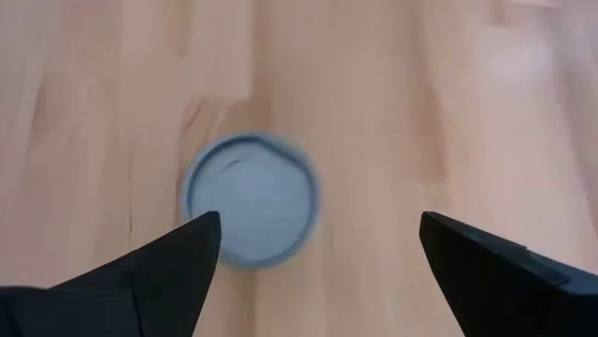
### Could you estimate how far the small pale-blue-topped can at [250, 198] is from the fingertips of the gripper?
0.046 m

